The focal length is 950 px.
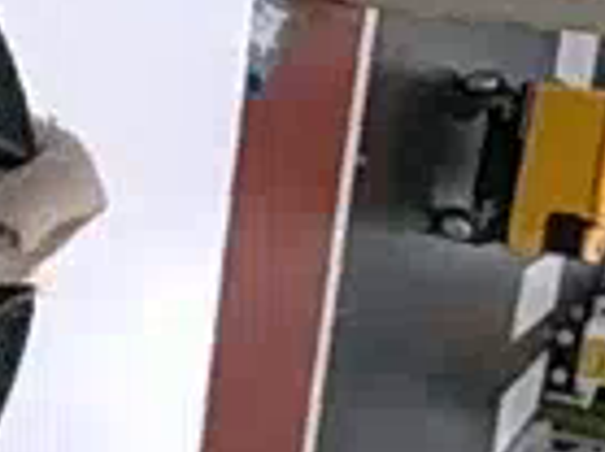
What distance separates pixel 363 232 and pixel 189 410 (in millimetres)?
2848

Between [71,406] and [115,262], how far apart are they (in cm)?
7.8

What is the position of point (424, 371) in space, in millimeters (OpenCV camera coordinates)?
(593, 705, 4541)

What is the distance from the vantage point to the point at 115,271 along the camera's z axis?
1.670 ft

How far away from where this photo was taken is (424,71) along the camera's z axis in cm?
374.4

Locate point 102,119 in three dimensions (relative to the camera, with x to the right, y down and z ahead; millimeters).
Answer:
(-100, -54, 479)

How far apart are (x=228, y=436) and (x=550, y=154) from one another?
1.938m

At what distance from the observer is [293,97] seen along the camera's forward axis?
271.7 cm

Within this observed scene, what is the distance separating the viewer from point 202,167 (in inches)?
22.30

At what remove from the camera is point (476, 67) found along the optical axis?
4481 millimetres

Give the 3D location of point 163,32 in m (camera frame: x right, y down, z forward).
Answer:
(-0.074, -0.104, 0.510)

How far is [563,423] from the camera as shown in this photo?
8.352m

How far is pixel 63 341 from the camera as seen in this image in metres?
0.479

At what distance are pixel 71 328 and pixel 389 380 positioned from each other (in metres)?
3.615

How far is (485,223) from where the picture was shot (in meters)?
4.074

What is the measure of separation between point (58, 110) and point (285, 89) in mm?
2220

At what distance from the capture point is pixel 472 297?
5187 mm
